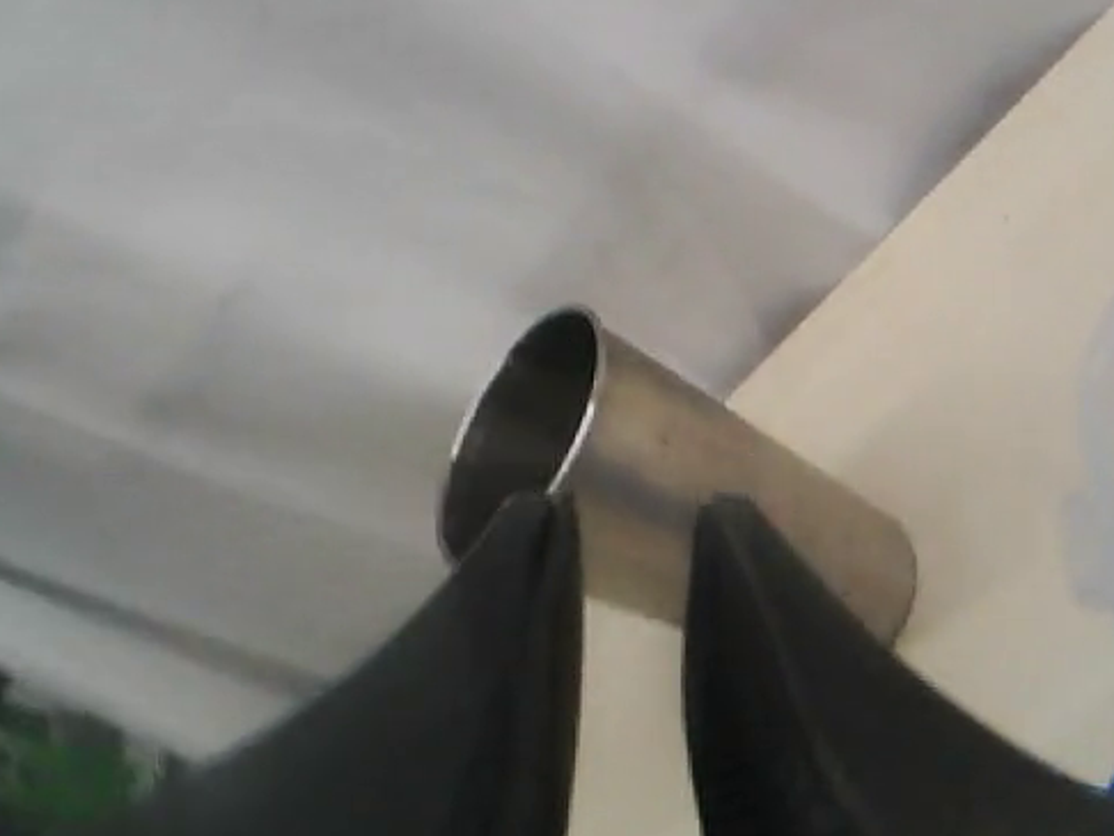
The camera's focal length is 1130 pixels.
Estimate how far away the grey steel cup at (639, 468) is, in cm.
38.8
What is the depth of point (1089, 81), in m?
0.447
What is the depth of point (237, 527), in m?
0.562
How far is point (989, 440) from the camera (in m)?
0.397
